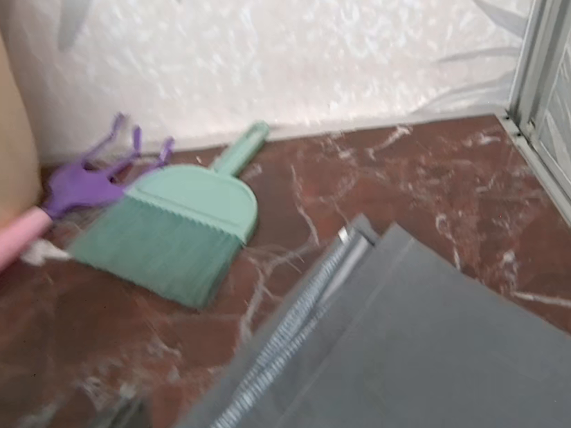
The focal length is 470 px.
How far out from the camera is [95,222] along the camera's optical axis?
42.9 cm

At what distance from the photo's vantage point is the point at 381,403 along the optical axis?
0.975ft

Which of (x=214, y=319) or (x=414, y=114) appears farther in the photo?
(x=414, y=114)

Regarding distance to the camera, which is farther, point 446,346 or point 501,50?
point 501,50

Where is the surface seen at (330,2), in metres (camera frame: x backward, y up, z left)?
(-0.449, 0.199, -0.046)

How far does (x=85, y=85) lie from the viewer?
483 mm

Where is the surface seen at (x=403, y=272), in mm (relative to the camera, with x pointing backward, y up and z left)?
(-345, -40, -90)

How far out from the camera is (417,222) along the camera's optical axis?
1.321ft

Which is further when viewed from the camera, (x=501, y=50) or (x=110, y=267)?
(x=501, y=50)

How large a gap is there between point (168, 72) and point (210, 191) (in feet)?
0.427

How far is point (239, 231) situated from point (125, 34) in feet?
0.680

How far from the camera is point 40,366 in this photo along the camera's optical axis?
36.1cm

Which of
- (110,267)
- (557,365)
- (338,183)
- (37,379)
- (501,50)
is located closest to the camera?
(557,365)

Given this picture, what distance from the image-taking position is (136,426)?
0.335 feet

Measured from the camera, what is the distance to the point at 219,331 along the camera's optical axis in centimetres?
36.2

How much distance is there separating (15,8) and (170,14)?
0.123 m

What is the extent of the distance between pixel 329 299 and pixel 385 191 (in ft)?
0.439

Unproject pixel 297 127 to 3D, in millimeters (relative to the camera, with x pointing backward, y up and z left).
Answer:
(-510, 90, -16)

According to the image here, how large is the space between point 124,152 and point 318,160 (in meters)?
0.194

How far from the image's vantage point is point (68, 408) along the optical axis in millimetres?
340

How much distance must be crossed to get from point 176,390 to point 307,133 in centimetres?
25.9

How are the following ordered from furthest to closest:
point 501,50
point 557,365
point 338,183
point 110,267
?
point 501,50
point 338,183
point 110,267
point 557,365

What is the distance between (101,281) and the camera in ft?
1.314
